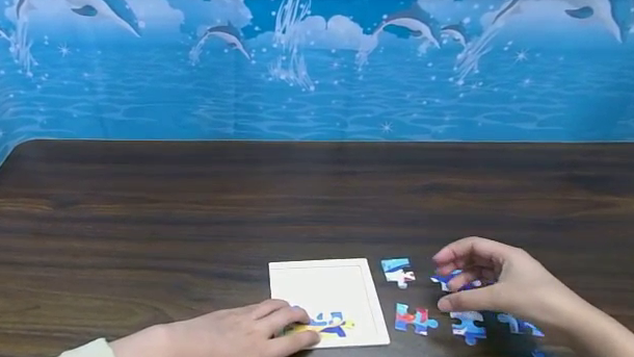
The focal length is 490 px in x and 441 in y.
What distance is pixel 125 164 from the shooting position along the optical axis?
69.8 centimetres

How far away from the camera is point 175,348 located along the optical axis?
1.280 ft

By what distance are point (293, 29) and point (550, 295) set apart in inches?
16.31

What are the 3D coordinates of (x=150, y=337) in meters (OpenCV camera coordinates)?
(-0.135, 0.143, 0.392)

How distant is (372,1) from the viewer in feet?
1.90

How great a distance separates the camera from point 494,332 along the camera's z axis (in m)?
0.51

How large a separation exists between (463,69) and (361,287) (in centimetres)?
33.3

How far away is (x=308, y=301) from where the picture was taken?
1.715 ft

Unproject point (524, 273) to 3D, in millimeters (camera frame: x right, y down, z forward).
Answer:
(165, 85, 436)

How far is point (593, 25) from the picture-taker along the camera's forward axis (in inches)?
24.20

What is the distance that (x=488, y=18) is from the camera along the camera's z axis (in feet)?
1.97

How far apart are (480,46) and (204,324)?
48.2 centimetres

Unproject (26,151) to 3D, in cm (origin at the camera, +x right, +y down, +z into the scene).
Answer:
(-46.8, -4.7, 73.3)

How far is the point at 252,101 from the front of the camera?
67.6 centimetres

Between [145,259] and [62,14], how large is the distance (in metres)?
0.36

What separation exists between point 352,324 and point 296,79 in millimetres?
347

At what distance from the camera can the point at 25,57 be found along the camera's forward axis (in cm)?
62.1
